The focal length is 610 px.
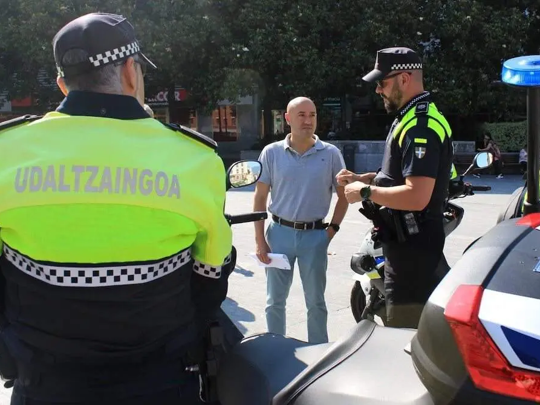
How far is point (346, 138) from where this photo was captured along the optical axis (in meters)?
23.2

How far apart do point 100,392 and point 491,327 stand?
1.01m

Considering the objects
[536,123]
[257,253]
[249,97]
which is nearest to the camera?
[536,123]

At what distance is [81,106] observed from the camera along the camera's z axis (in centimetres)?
163

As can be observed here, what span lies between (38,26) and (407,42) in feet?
40.3

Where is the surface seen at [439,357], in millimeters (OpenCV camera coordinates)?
(353, 324, 1269)

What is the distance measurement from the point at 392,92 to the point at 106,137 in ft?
6.06

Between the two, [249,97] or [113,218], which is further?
[249,97]

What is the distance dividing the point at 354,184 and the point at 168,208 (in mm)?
1567

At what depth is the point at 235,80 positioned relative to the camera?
20.4 meters

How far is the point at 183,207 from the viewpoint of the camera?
5.20ft

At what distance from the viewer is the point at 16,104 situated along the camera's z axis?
30570 millimetres

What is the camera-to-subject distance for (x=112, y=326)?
159cm

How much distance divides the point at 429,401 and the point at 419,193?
1538mm

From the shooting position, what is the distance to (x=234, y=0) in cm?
2065

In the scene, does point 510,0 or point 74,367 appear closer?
point 74,367

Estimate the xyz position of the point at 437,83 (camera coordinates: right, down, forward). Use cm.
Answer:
(542, -385, 1968)

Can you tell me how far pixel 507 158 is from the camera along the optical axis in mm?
19243

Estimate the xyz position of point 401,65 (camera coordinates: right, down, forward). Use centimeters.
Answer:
(65, -67, 300)

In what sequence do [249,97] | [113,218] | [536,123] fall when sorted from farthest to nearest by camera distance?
[249,97]
[536,123]
[113,218]

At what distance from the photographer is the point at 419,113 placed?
284 cm

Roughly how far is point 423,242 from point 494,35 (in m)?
18.0

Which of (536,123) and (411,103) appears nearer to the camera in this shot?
(536,123)
